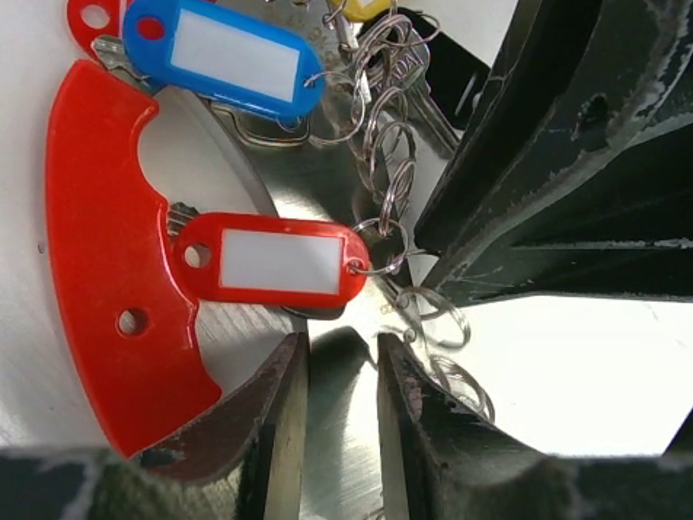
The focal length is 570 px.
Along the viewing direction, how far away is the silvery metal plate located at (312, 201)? 15.0 cm
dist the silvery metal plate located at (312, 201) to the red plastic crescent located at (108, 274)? 5.3 cm
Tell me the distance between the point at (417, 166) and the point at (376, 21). 4.3 cm
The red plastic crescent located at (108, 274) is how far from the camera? 12.6 cm
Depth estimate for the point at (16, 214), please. 12.4 cm
